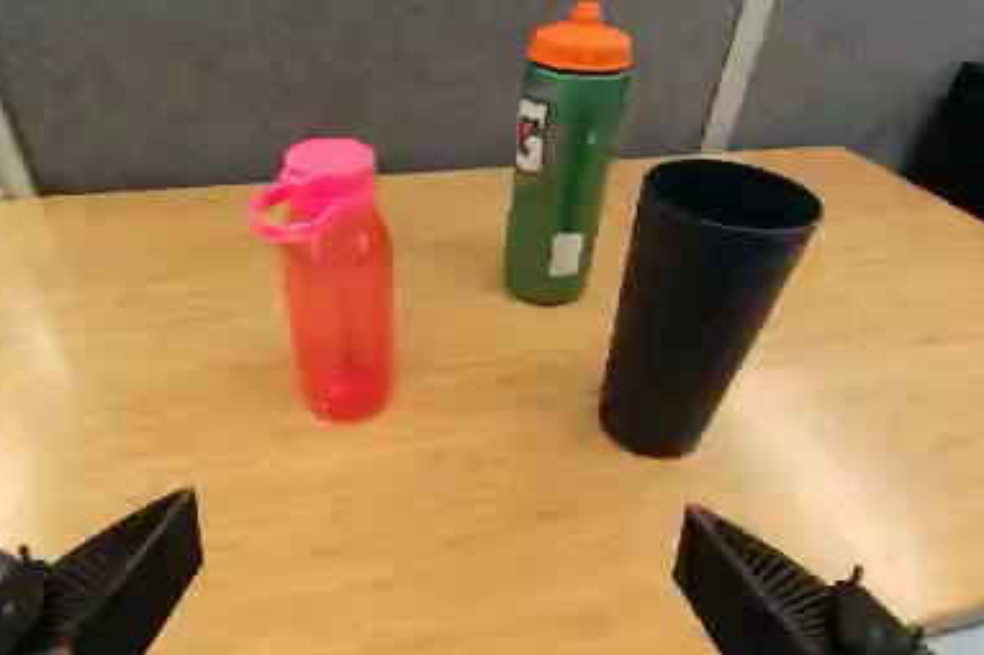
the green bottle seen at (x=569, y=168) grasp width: 0.070 m.
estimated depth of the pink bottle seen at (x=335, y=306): 0.364 m.
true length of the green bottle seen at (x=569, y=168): 0.219 m.
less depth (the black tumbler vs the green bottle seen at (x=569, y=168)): The black tumbler.
